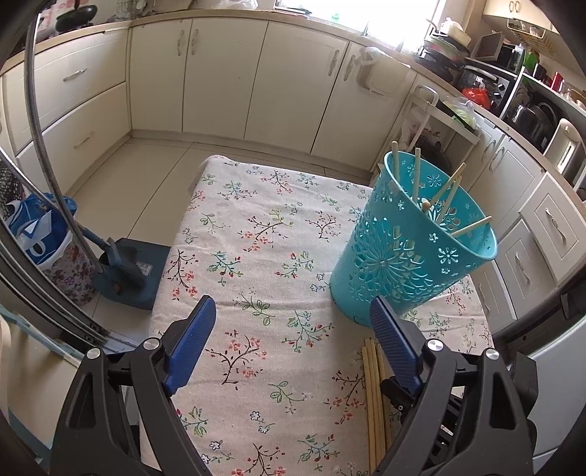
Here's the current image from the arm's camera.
camera depth of the surface at (182, 121) ... 1.030 m
camera depth of the surface at (356, 237) ... 0.204 m
camera depth of the surface at (373, 359) ... 0.213 m
camera depth of the surface at (132, 77) ... 0.755 m
